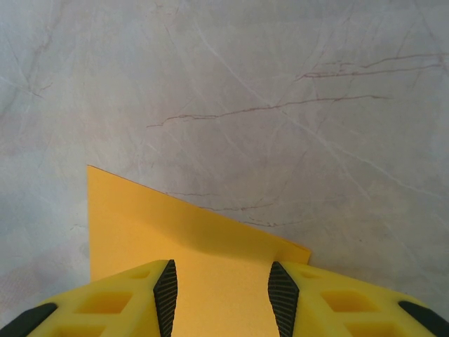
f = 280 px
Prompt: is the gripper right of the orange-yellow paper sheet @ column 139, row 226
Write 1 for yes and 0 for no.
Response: 1

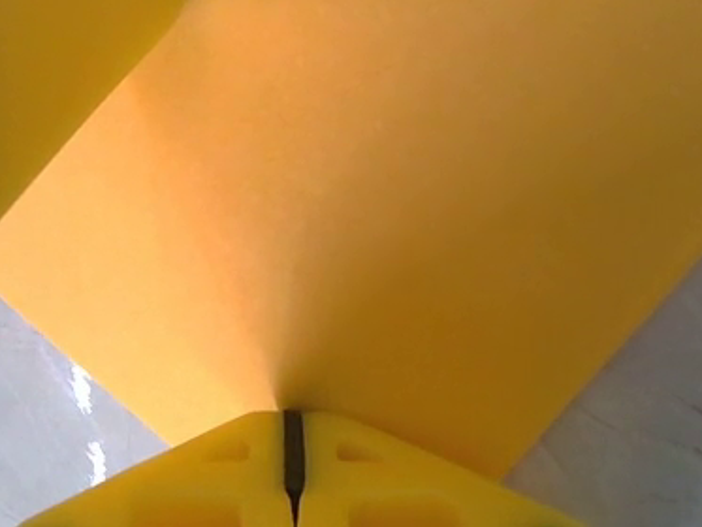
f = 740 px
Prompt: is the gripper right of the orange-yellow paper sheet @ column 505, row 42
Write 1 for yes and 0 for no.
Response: 0

